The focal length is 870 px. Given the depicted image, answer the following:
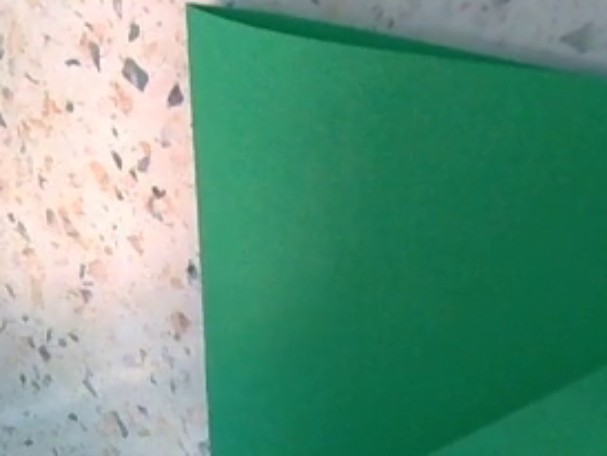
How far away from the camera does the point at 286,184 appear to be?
93 mm

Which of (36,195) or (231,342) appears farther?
(36,195)

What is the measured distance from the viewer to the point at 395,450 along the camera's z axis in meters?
0.090

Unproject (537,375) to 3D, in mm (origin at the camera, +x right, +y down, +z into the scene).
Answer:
(21, 13, 76)

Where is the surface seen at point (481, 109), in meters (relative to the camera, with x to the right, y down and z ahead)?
(0.015, -0.010, 0.075)

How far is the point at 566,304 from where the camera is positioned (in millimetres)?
73

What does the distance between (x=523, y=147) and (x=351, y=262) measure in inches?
0.92

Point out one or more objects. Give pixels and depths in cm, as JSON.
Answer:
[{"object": "paper", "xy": [579, 339], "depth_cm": 7.2}]

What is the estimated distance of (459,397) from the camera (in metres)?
0.082

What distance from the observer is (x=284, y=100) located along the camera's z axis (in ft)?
0.299

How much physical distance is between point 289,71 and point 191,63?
0.016 metres

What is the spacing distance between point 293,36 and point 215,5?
0.015 m

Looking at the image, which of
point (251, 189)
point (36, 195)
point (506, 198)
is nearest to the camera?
point (506, 198)

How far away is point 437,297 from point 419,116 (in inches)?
0.67

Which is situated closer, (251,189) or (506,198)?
(506,198)

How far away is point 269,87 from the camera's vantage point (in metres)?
0.092

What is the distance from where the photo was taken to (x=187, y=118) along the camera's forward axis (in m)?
0.109

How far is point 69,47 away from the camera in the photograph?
0.400 ft
